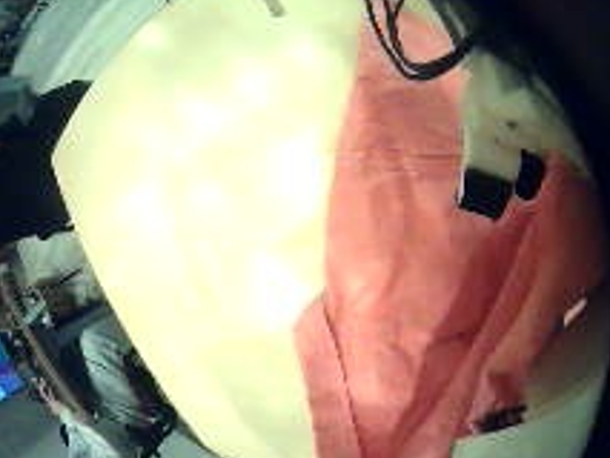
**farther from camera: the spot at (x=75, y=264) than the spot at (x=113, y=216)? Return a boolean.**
True

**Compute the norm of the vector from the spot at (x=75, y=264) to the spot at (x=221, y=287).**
215.3 cm or so.

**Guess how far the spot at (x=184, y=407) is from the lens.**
Approximately 23.9 cm.

